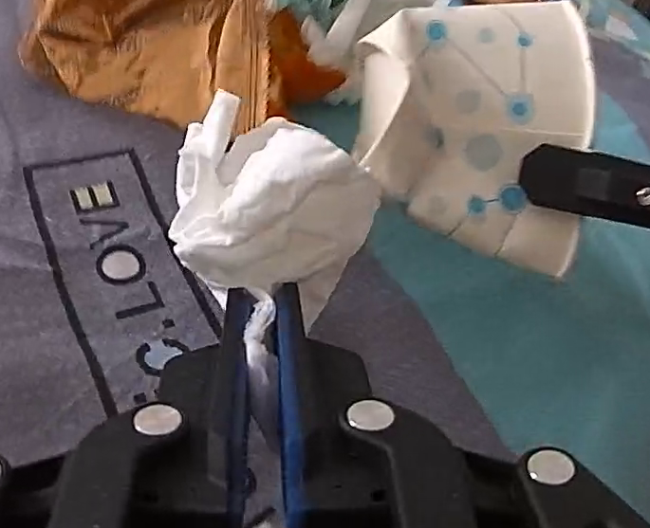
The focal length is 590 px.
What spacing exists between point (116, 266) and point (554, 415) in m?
0.14

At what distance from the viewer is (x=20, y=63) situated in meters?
0.18

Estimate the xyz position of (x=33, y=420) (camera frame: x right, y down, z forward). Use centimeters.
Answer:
(-6.0, 3.6, 11.1)

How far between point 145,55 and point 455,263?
12.5 cm

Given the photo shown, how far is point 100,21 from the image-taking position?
0.17 metres

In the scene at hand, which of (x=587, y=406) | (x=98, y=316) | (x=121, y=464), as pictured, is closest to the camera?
(x=121, y=464)

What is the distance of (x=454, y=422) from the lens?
0.503ft

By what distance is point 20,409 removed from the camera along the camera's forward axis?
0.11 meters

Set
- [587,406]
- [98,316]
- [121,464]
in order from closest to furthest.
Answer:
[121,464] → [98,316] → [587,406]

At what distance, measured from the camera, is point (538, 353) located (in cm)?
18.4

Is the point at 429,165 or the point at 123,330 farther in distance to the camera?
the point at 429,165

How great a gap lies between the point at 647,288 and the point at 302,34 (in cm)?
18.9

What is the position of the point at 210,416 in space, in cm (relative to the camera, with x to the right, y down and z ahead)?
(-1.6, 2.2, 8.0)

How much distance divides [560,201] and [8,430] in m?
0.17

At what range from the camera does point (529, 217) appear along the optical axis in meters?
0.19

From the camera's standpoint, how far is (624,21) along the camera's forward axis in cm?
51.4

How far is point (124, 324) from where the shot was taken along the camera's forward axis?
0.14m

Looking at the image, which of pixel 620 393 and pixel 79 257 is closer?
pixel 79 257

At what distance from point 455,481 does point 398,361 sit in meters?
0.09

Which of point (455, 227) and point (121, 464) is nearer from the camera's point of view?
point (121, 464)

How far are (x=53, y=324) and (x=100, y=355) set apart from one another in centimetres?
1.3

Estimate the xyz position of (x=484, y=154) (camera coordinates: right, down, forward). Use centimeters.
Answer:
(5.3, -3.4, 18.6)

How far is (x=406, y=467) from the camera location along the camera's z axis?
7.2 cm
